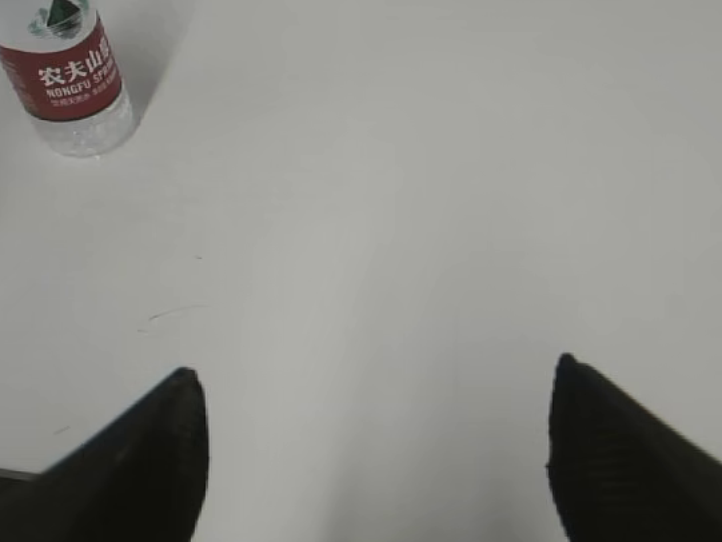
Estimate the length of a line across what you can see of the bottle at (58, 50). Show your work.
Actual size ≈ 6.3 cm
Edges: (7, 76), (104, 28)
Apparent size = √((104 − 7)² + (76 − 28)²) = 108 px
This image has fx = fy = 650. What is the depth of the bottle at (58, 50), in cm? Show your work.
Distance = focal length × actual size ÷ apparent size = 650 × 6.3 ÷ 108 = 37.9 cm
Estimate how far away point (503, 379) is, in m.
0.37
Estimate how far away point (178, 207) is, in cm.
42.3
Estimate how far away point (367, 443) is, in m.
0.34
